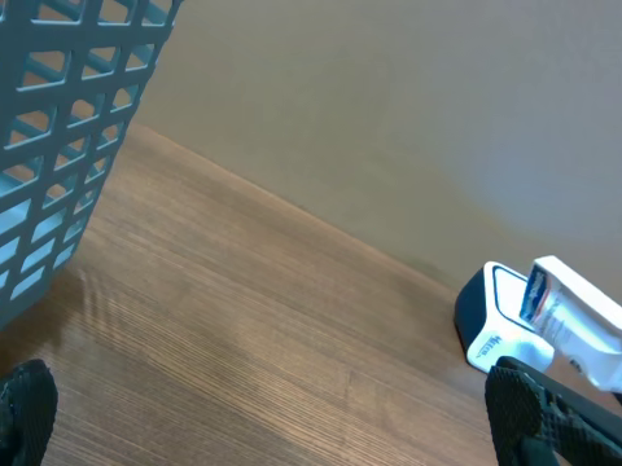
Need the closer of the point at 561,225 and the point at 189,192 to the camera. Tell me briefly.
The point at 189,192.
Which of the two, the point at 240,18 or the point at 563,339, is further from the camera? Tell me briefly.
The point at 240,18.
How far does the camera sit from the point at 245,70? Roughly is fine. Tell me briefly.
The point at 245,70 sits about 22 inches away.
